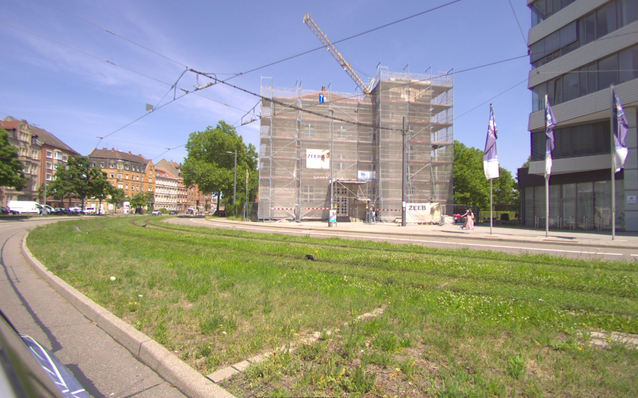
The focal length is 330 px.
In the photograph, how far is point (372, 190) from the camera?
3480 cm

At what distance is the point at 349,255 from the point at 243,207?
30290mm

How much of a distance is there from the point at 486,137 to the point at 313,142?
19.4 metres

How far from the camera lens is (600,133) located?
2501cm

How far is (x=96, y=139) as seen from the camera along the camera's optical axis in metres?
19.7

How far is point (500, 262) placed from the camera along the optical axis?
9.11m

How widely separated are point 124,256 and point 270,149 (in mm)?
24940

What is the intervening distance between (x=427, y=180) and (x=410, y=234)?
1981 centimetres

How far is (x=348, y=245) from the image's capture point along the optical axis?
13.2 m

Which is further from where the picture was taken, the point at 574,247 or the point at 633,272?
the point at 574,247

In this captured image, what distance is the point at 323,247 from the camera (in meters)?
13.1

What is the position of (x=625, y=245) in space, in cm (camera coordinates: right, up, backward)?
(1208, -182, -1286)

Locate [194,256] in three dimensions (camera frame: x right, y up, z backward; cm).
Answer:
(-363, -174, -1008)

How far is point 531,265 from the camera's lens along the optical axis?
28.3ft

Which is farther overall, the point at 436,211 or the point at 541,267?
the point at 436,211

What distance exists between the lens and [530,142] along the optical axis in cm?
2869

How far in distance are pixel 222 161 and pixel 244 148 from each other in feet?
15.3

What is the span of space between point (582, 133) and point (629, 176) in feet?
17.0

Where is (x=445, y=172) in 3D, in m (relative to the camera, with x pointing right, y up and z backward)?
(14.00, 2.60, -35.25)

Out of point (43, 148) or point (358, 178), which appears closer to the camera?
point (358, 178)

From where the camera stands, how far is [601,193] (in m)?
26.1

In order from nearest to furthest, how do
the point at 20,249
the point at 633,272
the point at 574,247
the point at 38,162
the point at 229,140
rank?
the point at 633,272, the point at 20,249, the point at 574,247, the point at 229,140, the point at 38,162

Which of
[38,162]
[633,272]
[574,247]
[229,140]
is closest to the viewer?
[633,272]
